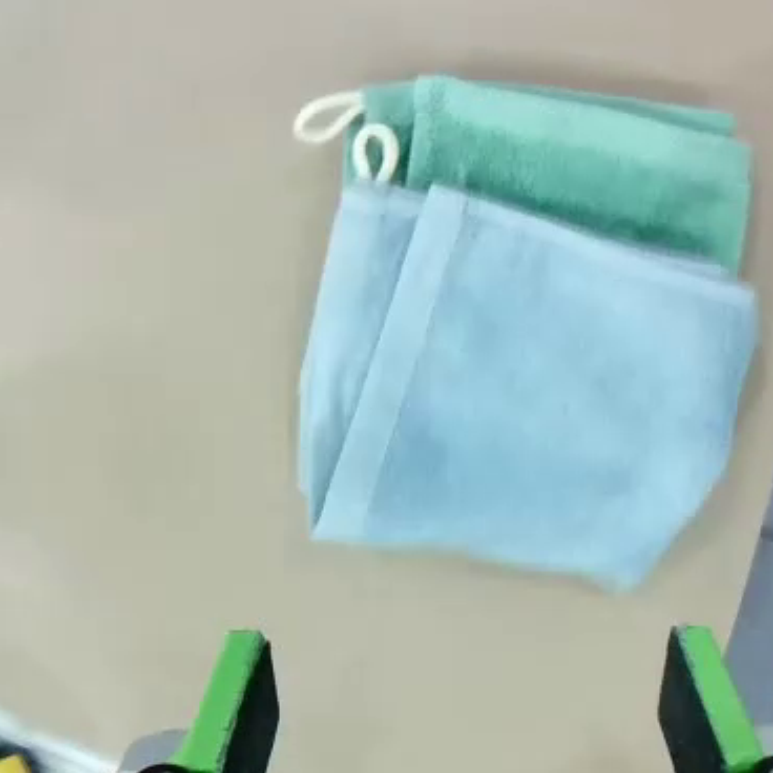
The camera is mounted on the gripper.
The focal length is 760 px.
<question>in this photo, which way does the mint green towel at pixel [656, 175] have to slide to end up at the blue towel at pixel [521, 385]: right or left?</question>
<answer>left</answer>
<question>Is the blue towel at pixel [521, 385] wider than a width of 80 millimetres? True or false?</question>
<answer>true</answer>
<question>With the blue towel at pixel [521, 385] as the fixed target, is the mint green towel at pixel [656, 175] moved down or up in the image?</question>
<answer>down</answer>
